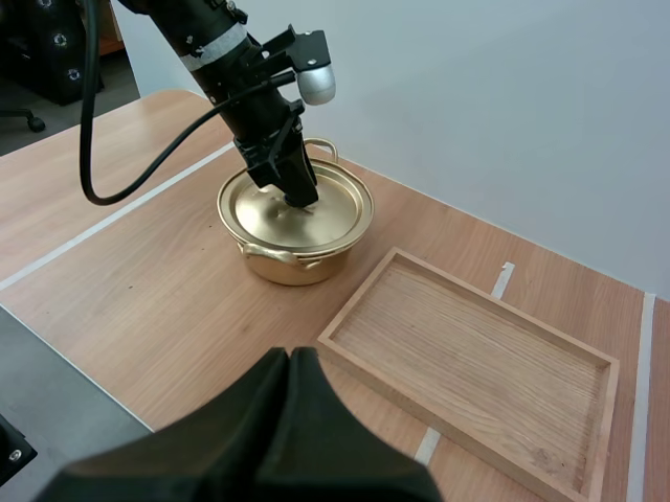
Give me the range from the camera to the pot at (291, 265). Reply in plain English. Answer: Roughly 39.1 cm from the viewpoint.
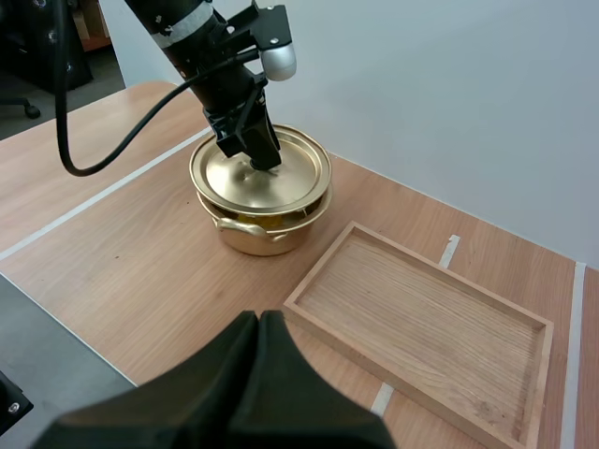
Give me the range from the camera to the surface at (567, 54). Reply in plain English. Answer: Roughly 37.5 cm from the viewpoint.
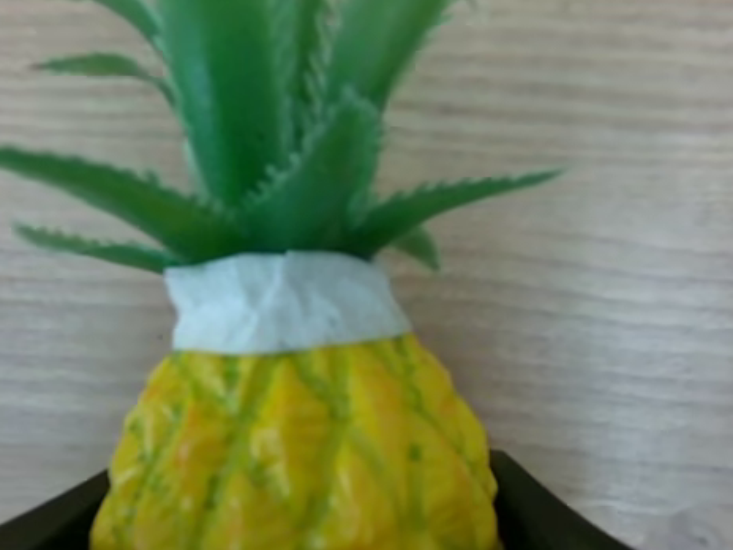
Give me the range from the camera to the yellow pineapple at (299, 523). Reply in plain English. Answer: Roughly 6.7 cm from the viewpoint.
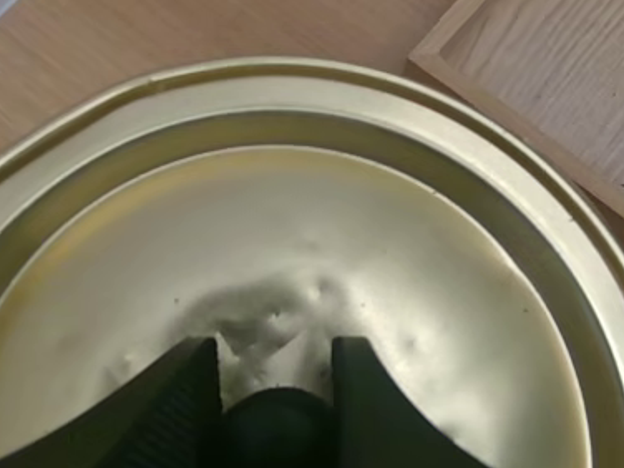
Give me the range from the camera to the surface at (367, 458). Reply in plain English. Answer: Roughly 7.3 cm from the viewpoint.
